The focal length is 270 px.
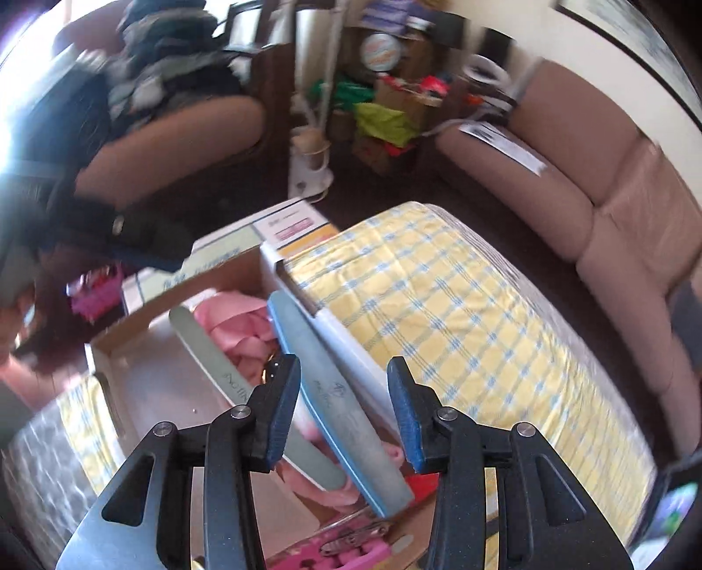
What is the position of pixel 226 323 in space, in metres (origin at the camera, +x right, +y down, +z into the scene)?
(-0.090, 0.024, 0.192)

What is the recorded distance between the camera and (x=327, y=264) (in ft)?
0.938

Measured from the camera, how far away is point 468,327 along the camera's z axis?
0.887ft

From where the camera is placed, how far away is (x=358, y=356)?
170 mm

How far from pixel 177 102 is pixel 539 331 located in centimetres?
85.9

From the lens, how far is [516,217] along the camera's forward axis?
0.686 m

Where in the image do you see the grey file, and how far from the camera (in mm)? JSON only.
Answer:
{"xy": [211, 364], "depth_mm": 164}

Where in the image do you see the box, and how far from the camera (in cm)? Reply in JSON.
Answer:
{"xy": [167, 386], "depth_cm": 15.1}

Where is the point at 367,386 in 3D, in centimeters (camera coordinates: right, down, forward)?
(1.5, 6.4, 17.4)

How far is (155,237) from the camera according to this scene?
0.098 metres

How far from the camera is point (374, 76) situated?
1092 mm

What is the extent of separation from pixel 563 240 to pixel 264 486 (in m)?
0.868

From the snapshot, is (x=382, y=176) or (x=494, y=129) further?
(x=382, y=176)

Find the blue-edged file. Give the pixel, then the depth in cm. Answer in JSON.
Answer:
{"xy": [338, 404], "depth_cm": 15.3}

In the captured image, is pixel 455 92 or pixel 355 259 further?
pixel 455 92

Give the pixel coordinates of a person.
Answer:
(88, 145)

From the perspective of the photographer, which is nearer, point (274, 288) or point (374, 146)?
point (274, 288)

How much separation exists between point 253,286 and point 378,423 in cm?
16.2

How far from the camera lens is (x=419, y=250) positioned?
324 millimetres

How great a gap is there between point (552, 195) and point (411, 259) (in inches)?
26.17

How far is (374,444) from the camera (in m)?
0.138
